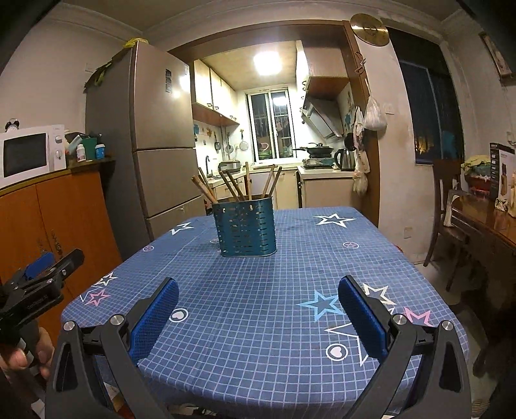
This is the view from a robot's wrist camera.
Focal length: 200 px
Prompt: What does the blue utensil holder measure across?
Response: Approx. 14.1 cm.

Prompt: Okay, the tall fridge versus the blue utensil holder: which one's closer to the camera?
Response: The blue utensil holder.

